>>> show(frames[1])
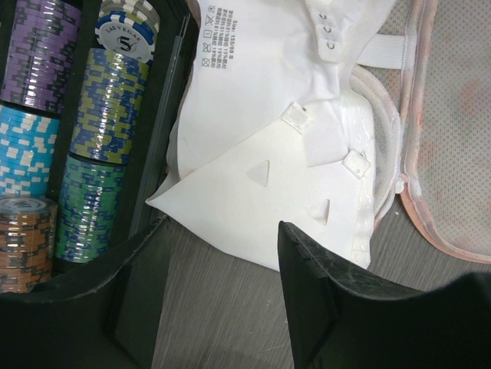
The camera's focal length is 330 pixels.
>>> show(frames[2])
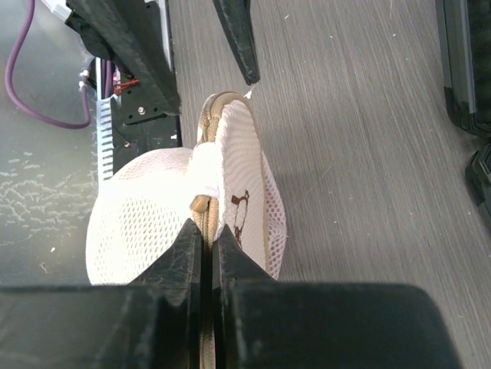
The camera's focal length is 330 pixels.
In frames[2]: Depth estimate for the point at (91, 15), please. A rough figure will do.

4 in

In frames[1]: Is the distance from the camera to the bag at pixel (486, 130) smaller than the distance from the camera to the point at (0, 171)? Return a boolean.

False

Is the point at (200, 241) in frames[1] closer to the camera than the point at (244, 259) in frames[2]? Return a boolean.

False

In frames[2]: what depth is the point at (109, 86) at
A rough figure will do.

20 in

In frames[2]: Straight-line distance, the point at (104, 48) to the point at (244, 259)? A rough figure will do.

15 in

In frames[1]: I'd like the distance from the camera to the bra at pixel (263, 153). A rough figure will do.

9 in

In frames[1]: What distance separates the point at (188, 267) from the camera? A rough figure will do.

11 in

